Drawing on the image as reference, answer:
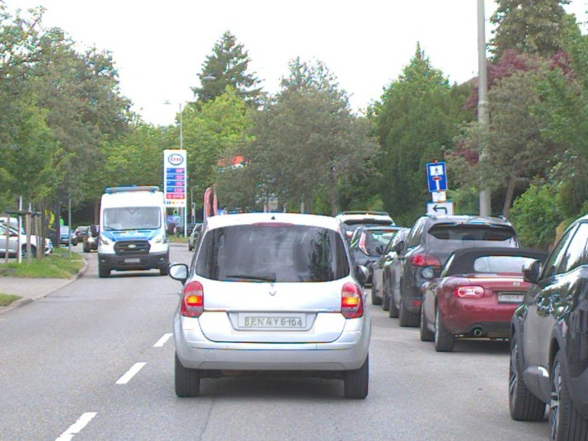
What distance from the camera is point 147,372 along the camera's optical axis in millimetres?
22448

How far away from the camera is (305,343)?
58.8ft

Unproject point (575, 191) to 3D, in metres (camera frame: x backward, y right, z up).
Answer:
(-63.58, 8.01, 0.81)

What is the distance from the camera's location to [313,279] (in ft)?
59.4

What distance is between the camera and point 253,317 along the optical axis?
18.0m

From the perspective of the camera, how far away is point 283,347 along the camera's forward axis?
1792 centimetres

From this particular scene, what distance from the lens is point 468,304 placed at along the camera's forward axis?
25.9 metres

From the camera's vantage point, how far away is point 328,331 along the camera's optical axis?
708 inches

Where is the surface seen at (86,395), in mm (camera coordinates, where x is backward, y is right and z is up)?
(-19712, -1828, -1533)

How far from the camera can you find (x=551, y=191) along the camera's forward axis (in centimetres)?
6399

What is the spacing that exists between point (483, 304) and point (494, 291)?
0.22m

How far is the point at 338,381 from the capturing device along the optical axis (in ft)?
61.7

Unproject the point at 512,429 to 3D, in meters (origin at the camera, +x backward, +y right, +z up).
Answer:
(-16.63, 1.63, -1.55)

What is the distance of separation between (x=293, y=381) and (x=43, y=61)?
2495cm
